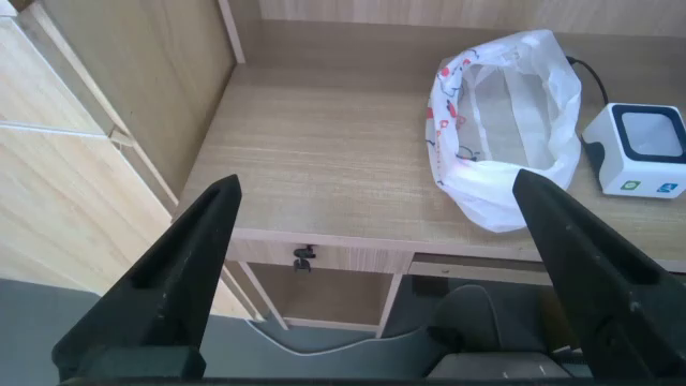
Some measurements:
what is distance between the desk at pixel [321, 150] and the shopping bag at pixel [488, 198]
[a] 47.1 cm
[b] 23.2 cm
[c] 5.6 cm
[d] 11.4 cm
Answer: [b]
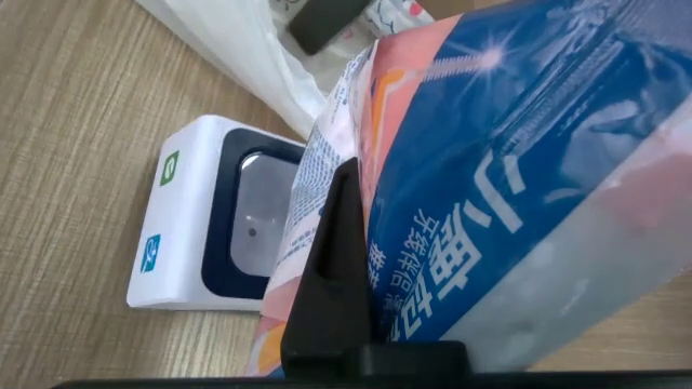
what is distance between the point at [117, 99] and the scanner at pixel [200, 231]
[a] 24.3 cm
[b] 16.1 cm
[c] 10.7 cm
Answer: [c]
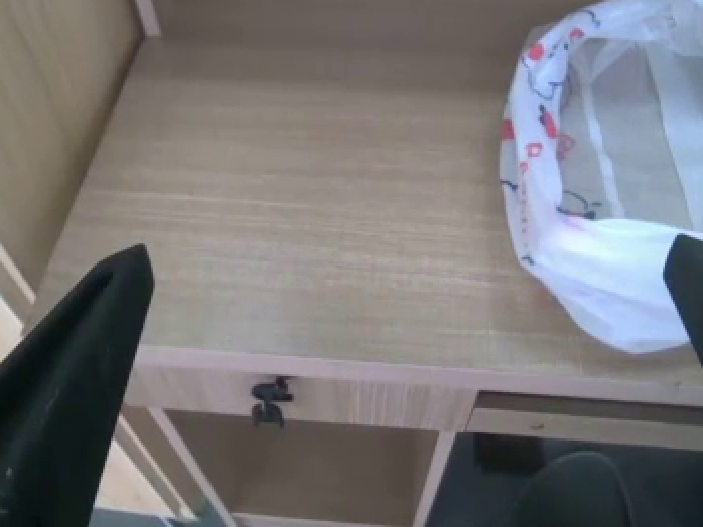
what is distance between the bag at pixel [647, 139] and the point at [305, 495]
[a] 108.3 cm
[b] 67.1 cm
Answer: [b]
